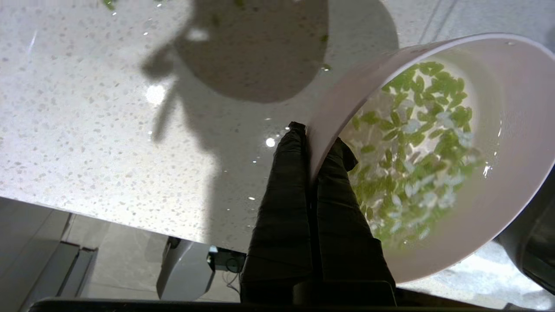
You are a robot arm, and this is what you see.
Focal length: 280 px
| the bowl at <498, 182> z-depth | 15 cm |
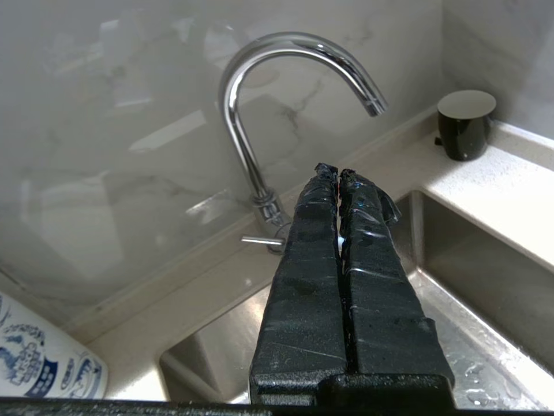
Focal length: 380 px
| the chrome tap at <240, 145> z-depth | 50 cm |
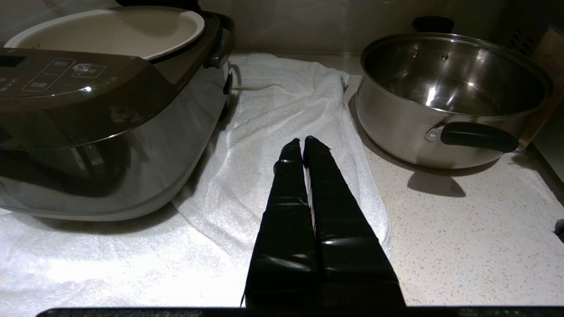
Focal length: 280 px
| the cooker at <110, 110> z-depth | 23 cm |
